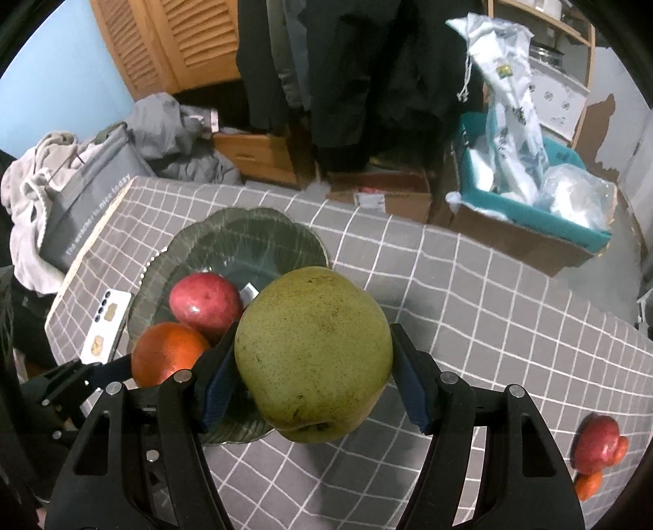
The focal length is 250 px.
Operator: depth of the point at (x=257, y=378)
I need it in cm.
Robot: 7.7 centimeters
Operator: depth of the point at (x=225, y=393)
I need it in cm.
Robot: 7.9 centimeters
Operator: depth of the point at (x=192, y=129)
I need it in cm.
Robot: 63.2 centimeters
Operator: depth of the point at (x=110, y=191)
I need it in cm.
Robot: 39.7 centimeters
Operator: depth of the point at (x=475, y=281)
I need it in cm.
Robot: 21.4 centimeters
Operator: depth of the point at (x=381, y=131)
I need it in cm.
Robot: 50.5 centimeters
